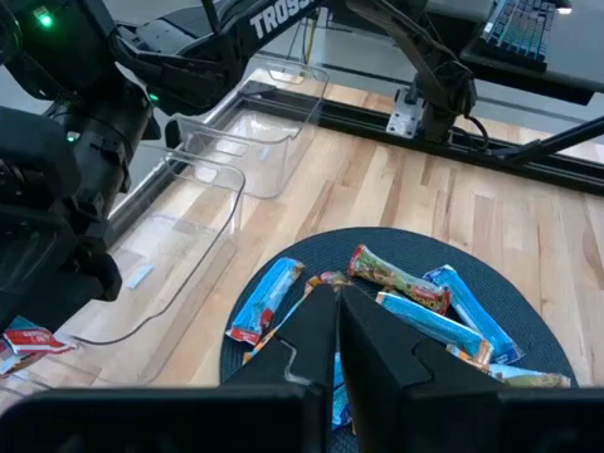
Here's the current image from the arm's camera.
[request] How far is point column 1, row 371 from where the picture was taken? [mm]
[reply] 224 mm
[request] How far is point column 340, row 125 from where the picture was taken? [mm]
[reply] 752 mm
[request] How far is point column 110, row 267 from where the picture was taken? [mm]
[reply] 302 mm
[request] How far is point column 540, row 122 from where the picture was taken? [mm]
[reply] 2197 mm
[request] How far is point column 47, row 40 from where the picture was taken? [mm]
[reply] 230 mm
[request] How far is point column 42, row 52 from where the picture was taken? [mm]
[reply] 231 mm
